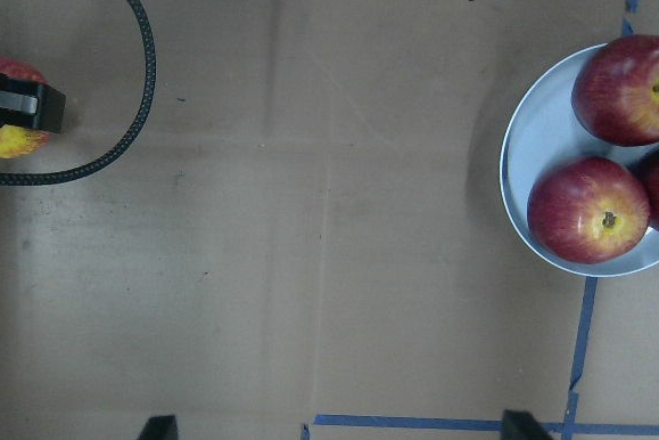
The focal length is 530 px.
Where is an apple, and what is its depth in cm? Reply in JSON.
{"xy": [589, 205], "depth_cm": 36.7}
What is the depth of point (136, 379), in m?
0.46
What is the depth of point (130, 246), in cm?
43.4
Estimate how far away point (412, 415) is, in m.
0.47
